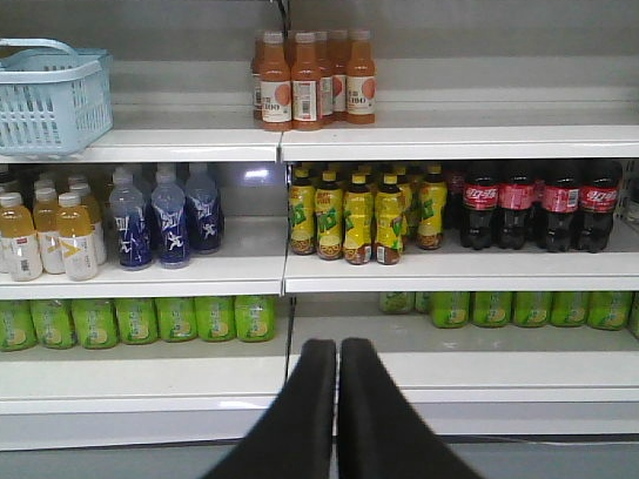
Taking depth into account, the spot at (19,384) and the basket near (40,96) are 695 millimetres apart.
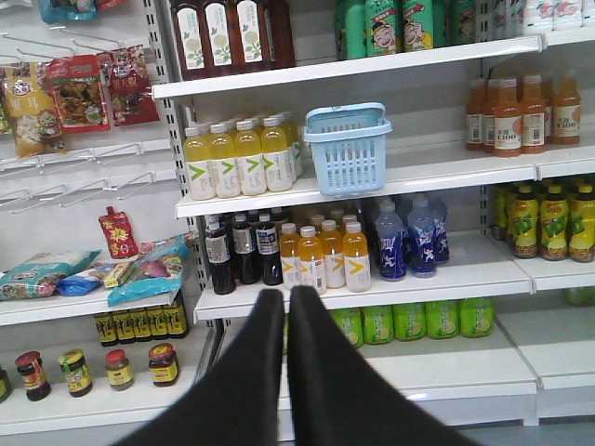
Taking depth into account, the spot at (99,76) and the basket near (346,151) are 801 millimetres apart.
